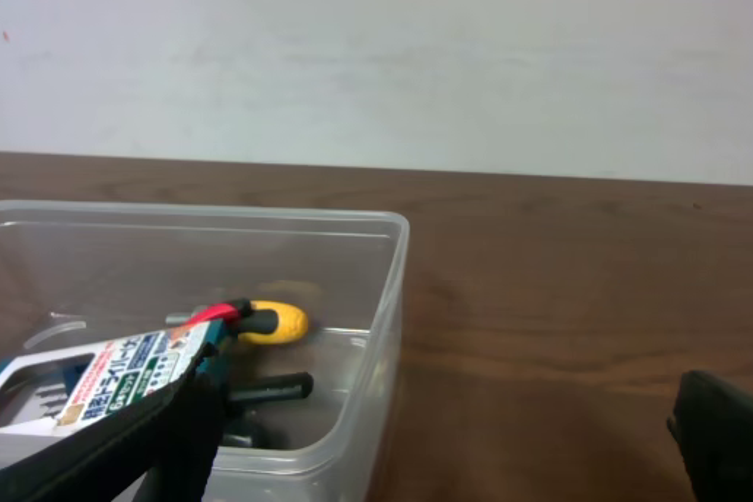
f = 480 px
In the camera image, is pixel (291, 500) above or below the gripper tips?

below

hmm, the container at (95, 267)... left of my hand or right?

left

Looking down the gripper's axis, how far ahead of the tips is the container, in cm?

23.6

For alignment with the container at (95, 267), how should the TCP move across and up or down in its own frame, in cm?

left by 26.2 and down by 9.5

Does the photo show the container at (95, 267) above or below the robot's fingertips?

above

